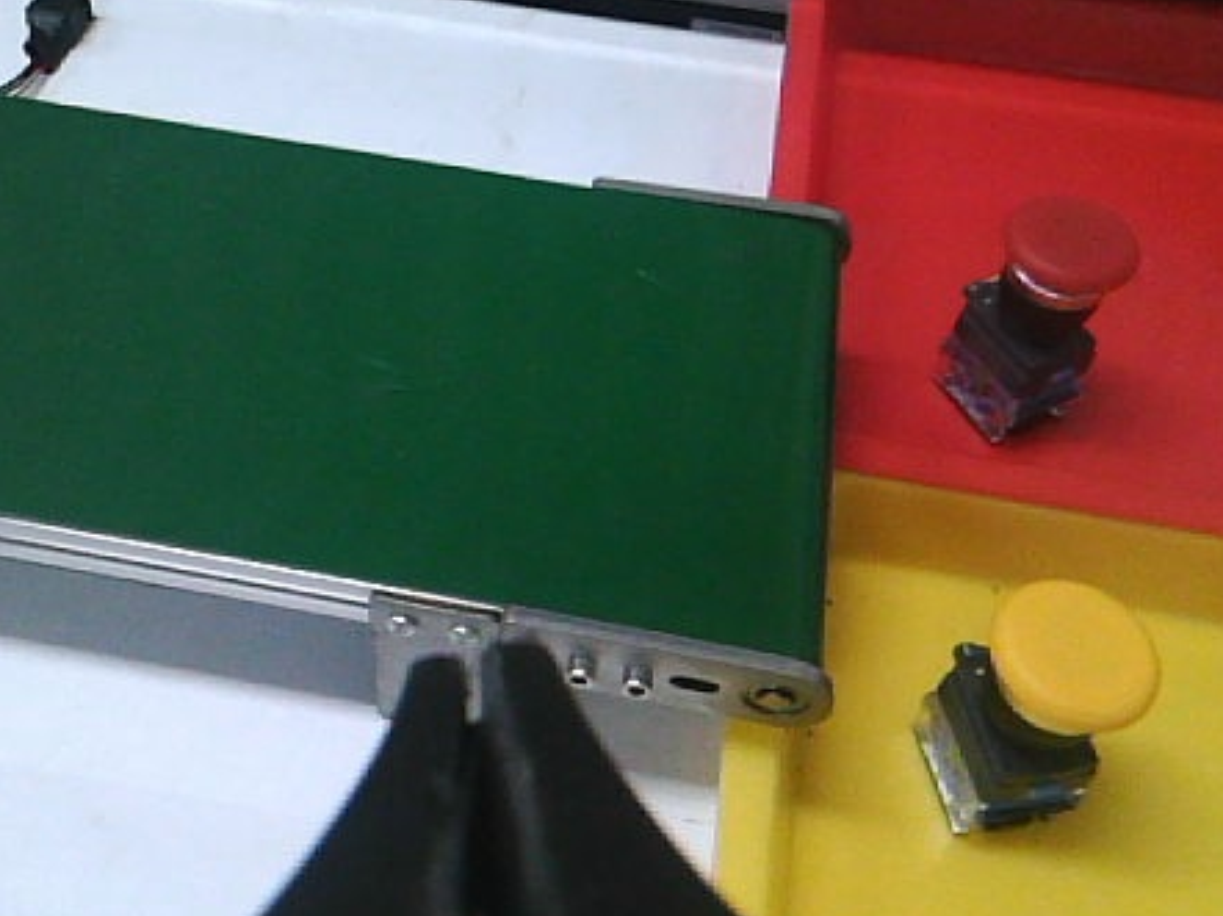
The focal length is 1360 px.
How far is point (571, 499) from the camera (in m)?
0.352
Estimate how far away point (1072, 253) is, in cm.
39.4
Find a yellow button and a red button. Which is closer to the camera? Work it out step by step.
Yellow button: pixel (1074, 660), depth ≈ 31.8 cm
Red button: pixel (1074, 250), depth ≈ 39.5 cm
Compare the depths: 31.8 < 39.5
Closer: yellow button
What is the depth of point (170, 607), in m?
0.409
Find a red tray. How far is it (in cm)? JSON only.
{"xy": [953, 92], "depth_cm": 55.0}
